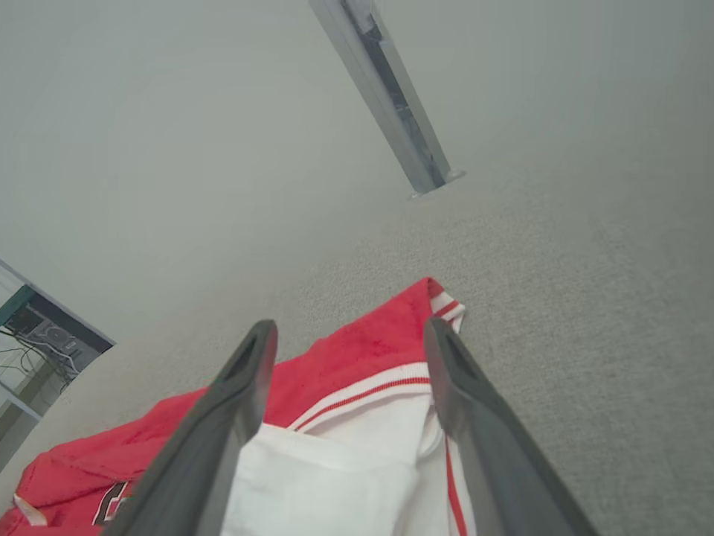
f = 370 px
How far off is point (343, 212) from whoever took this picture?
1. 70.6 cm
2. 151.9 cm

1. 70.6 cm

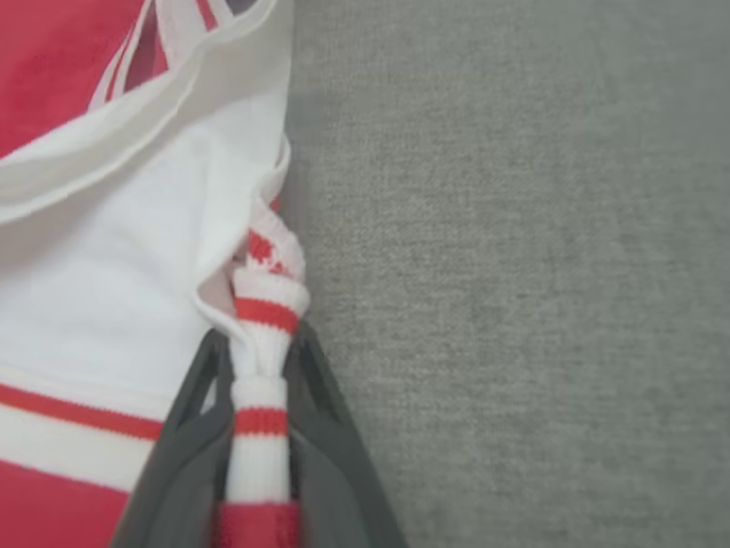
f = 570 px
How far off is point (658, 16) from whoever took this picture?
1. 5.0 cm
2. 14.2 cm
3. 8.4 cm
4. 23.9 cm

2. 14.2 cm

